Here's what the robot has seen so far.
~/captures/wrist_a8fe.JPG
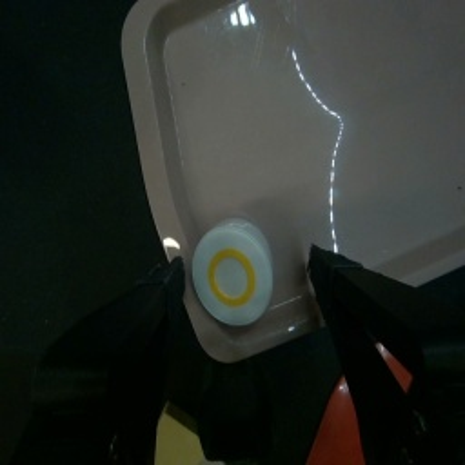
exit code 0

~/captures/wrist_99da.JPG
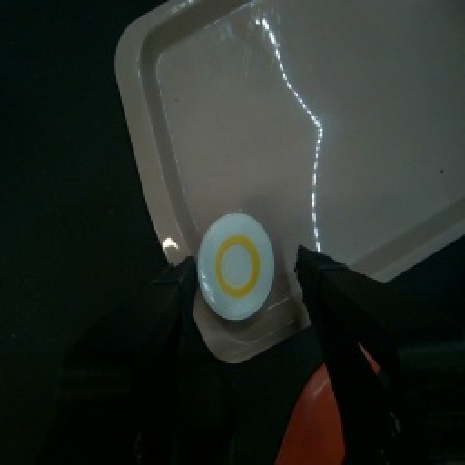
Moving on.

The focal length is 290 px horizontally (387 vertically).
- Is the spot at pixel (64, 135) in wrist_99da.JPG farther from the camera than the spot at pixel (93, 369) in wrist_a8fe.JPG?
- yes
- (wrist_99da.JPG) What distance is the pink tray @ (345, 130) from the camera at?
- 18.9cm
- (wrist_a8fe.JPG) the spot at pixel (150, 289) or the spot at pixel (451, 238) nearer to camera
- the spot at pixel (150, 289)
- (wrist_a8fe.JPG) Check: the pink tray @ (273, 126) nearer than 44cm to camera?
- yes
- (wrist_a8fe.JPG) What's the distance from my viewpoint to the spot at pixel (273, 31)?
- 17.7cm
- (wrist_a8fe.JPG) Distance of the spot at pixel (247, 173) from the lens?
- 17.8cm
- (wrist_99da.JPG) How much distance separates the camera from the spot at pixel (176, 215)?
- 17.9cm
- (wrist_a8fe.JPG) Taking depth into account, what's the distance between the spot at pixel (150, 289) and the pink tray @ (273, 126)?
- 11.2cm
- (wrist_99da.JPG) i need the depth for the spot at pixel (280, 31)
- 18.7cm
